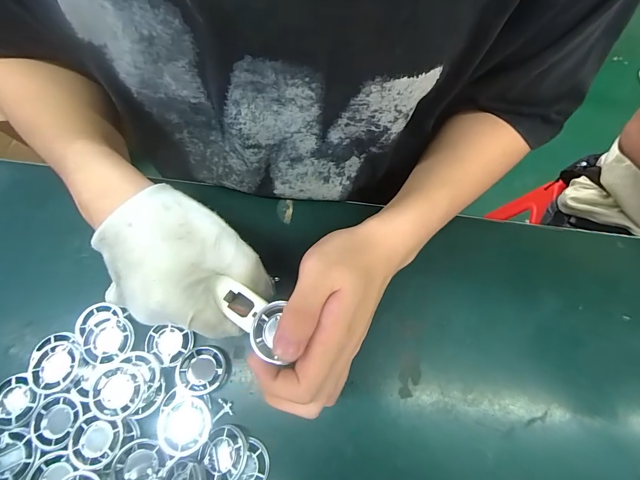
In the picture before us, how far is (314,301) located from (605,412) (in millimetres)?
287

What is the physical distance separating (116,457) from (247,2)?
31.5 centimetres

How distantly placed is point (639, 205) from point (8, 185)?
0.792 m

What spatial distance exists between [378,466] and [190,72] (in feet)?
1.045

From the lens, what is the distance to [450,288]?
1.001ft

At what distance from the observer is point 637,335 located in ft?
1.016

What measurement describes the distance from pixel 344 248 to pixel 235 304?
0.084 m

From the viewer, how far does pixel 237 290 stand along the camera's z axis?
0.728ft

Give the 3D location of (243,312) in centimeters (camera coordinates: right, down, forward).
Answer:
(-5.2, 4.9, 21.8)

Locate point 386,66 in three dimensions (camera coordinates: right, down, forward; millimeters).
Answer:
(41, -108, 199)

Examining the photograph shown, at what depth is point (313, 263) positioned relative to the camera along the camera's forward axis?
0.671ft

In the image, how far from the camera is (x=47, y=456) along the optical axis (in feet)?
0.800

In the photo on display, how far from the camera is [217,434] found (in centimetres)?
25.2

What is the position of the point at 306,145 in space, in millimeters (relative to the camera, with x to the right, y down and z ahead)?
(-12, -83, 281)

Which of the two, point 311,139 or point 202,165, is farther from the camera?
point 202,165

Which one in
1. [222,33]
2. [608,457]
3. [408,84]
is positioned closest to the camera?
[222,33]

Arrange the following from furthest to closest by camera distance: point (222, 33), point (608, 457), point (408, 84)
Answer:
1. point (608, 457)
2. point (408, 84)
3. point (222, 33)

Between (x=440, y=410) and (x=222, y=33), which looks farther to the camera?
(x=440, y=410)

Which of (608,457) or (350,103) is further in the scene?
(608,457)

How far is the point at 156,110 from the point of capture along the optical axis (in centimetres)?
25.3

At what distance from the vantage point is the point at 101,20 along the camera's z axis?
0.189m

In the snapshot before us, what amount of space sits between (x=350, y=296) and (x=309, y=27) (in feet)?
0.515

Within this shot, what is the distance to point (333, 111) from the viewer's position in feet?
0.788
